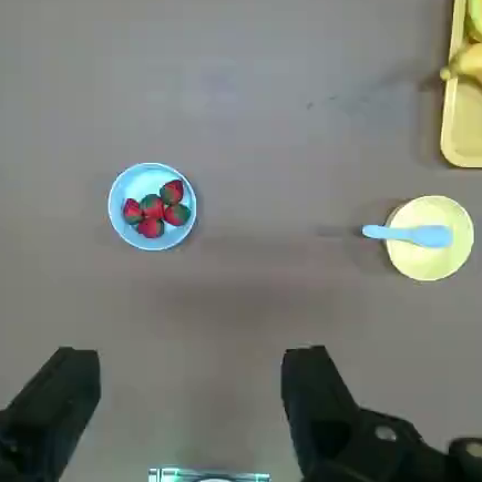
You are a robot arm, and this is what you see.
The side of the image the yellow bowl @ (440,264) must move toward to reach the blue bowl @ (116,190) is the left.
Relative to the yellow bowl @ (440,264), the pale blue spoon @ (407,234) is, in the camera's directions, 5.3 centimeters left, 4.3 centimeters up and 1.3 centimeters back.
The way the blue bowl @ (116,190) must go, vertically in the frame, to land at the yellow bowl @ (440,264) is down.
